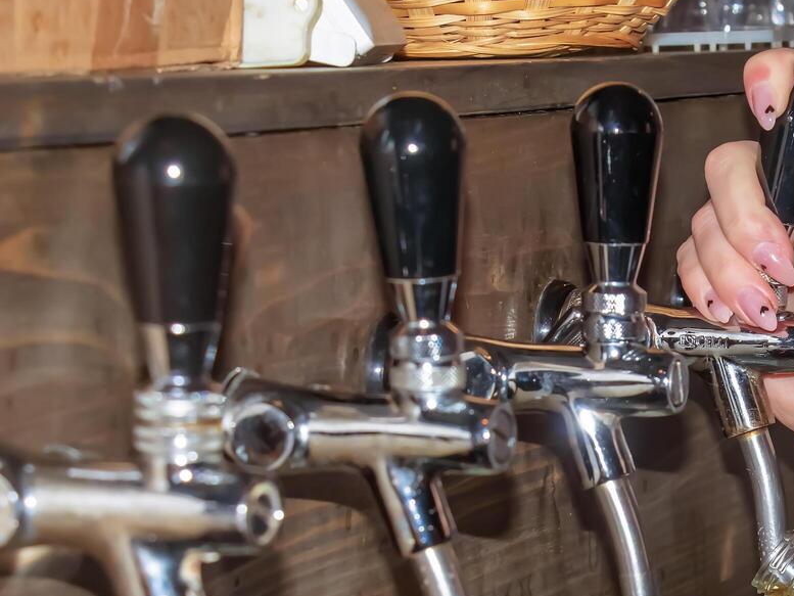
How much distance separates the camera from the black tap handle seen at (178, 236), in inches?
The black tap handle seen at (178, 236) sits about 34.2 inches away.
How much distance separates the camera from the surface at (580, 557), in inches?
The surface at (580, 557) sits about 50.8 inches away.
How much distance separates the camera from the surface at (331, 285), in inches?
The surface at (331, 285) sits about 43.8 inches away.
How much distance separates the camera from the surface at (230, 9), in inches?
The surface at (230, 9) sits about 43.8 inches away.
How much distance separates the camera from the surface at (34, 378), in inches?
The surface at (34, 378) sits about 38.8 inches away.
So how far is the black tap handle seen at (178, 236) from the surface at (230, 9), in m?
Around 0.271 meters, point to point.
